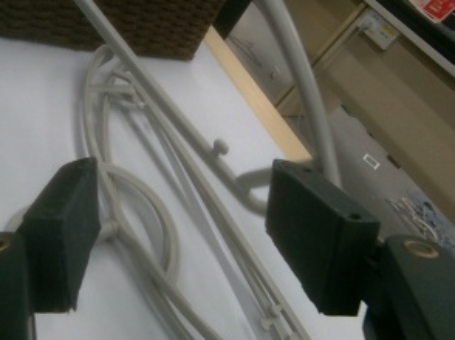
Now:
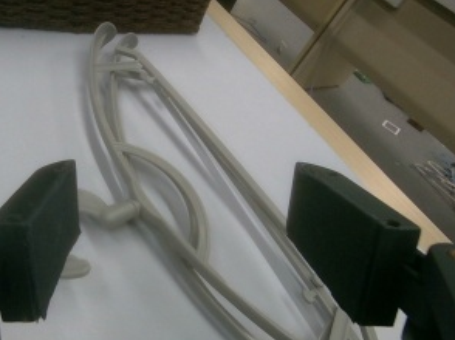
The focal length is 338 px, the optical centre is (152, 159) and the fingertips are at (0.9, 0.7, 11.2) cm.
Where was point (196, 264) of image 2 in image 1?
[164, 287]
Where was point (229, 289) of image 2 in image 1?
[193, 313]
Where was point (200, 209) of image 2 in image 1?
[174, 232]
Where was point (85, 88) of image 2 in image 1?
[79, 106]
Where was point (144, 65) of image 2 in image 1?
[137, 90]
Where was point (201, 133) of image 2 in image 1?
[184, 160]
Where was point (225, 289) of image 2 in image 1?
[189, 313]
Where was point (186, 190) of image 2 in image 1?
[162, 214]
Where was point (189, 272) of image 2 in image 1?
[158, 295]
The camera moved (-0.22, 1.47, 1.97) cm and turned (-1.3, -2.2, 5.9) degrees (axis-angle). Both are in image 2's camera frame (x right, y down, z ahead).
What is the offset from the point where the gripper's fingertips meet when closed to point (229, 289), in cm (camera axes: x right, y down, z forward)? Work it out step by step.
In image 1: (193, 313)
Lens distortion: small
Corrected for the turn = (193, 313) rotated by (1.3, 2.2, -5.9) degrees = (221, 299)
Shift in y = 299 − 289 = 10 px
Pixels from centre = 299 − 159 = 140 px
Depth = (focal length × move down − pixels from centre × move ahead) / shift = (338 × 1.47 − 140 × 1.97) / 10 = (496.86 − 275.8) / 10 = 221.06 / 10 = 22.1 cm
Right of the camera = (x − centre x) × depth / focal length = (229 − 152) × 22.1 / 338 = 5.0 cm
Down from the camera = (y − centre y) × depth / focal length = (289 − 159) × 22.1 / 338 = 8.5 cm
Offset = (right, down, depth) − fingertips = (5.0, 8.5, 22.1) − (0.9, 0.7, 11.2) = (4.1, 7.8, 10.9) cm
Between the fingers? no
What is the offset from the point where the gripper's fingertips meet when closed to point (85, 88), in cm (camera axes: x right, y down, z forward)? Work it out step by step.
In image 1: (79, 106)
Lens distortion: small
Corrected for the turn = (79, 106) rotated by (1.3, 2.2, -5.9) degrees = (87, 106)
Shift in y = 106 − 88 = 18 px
Pixels from centre = 106 − 159 = -53 px
Depth = (focal length × move down − pixels from centre × move ahead) / shift = (338 × 1.47 − (-53) × 1.97) / 18 = (496.86 − (-104.41)) / 18 = 601.27 / 18 = 33.4 cm
Right of the camera = (x − centre x) × depth / focal length = (85 − 152) × 33.4 / 338 = -6.6 cm
Down from the camera = (y − centre y) × depth / focal length = (88 − 159) × 33.4 / 338 = -7.0 cm
Offset = (right, down, depth) − fingertips = (-6.6, -7.0, 33.4) − (0.9, 0.7, 11.2) = (-7.5, -7.7, 22.2) cm
Between the fingers? no
